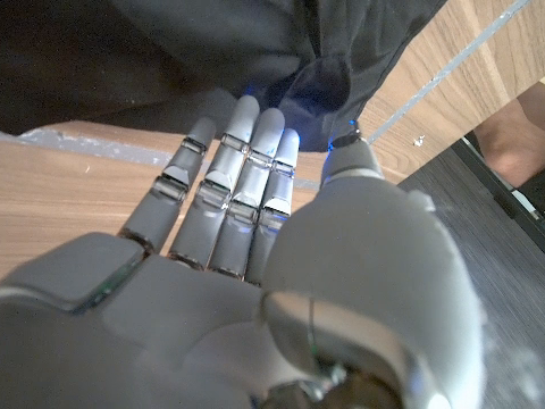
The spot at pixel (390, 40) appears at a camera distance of 0.24 m.
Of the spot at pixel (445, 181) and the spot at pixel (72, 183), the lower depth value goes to the spot at pixel (72, 183).
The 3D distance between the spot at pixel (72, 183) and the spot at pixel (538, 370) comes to 1.81 m.
